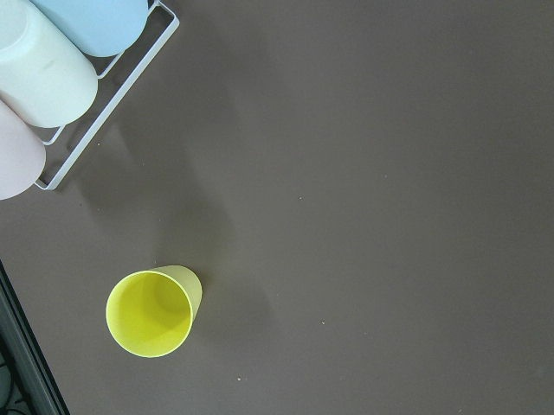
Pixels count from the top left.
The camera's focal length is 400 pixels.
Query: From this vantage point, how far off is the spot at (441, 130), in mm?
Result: About 407mm from the camera.
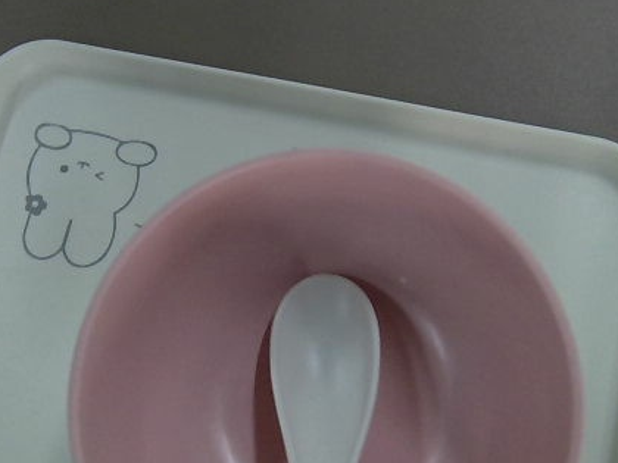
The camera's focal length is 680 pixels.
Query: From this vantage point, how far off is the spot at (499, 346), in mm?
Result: About 224mm from the camera.
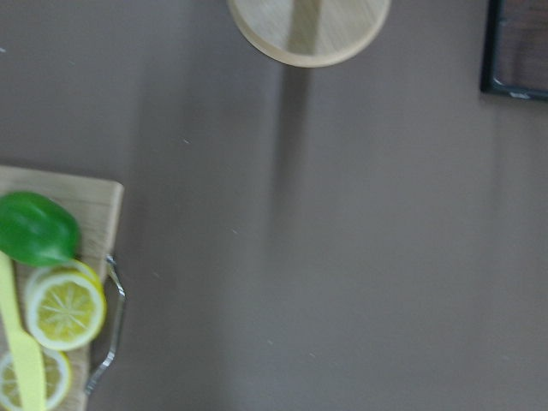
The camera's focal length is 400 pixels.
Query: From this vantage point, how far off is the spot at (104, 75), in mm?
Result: About 339mm from the camera.
